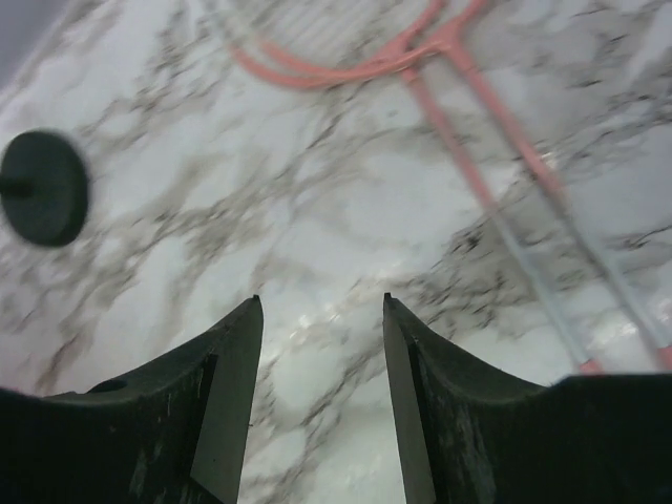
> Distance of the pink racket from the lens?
26.0cm
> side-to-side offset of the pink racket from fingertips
4.5cm right
